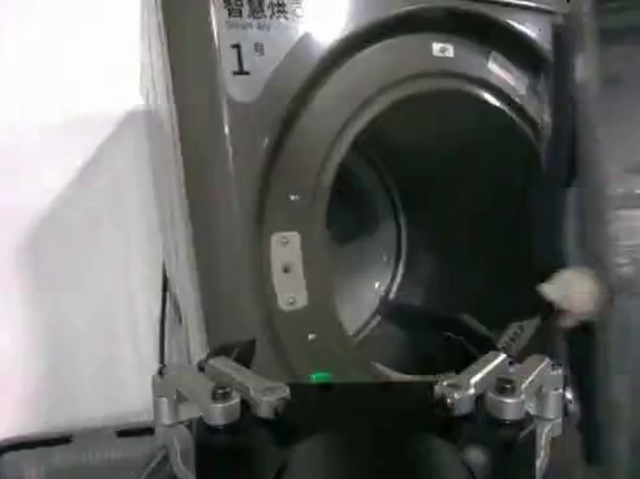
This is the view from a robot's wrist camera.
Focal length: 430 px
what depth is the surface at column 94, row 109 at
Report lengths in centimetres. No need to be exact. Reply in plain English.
108 cm from the camera.

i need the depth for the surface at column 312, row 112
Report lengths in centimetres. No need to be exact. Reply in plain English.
The surface at column 312, row 112 sits about 47 cm away.

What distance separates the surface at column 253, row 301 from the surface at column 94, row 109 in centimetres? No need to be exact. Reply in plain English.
roughly 90 cm

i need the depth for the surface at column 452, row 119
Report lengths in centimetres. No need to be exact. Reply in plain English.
59 cm or so.

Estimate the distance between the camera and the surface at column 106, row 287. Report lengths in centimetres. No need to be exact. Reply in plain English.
The surface at column 106, row 287 sits about 108 cm away.

